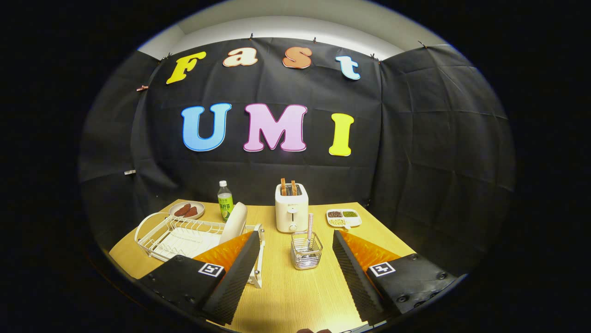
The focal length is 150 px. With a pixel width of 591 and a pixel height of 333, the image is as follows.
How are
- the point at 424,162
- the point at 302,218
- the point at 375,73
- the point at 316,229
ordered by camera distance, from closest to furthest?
the point at 302,218, the point at 316,229, the point at 424,162, the point at 375,73

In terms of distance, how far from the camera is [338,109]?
852 millimetres

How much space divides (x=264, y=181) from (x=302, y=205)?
38.9 centimetres

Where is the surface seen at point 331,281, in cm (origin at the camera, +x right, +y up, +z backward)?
(8.3, -32.5, -28.6)

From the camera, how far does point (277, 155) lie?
822 mm

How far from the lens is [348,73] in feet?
2.658

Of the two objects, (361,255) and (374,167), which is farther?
(374,167)

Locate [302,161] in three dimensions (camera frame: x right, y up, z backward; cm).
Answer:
(1.5, 7.3, -86.2)

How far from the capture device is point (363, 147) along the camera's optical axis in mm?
945

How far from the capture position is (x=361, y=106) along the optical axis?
88.4 centimetres

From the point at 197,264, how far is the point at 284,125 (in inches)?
32.34

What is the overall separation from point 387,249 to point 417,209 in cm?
53.5

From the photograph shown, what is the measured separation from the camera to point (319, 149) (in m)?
0.873

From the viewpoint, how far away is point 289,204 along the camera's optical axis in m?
0.502

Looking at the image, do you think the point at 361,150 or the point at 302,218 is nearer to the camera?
the point at 302,218

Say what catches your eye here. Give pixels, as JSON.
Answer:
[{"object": "basket", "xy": [306, 251]}, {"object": "dish rack", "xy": [157, 231]}]

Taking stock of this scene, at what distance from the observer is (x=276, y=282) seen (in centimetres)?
28.6

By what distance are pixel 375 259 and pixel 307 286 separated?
325 millimetres
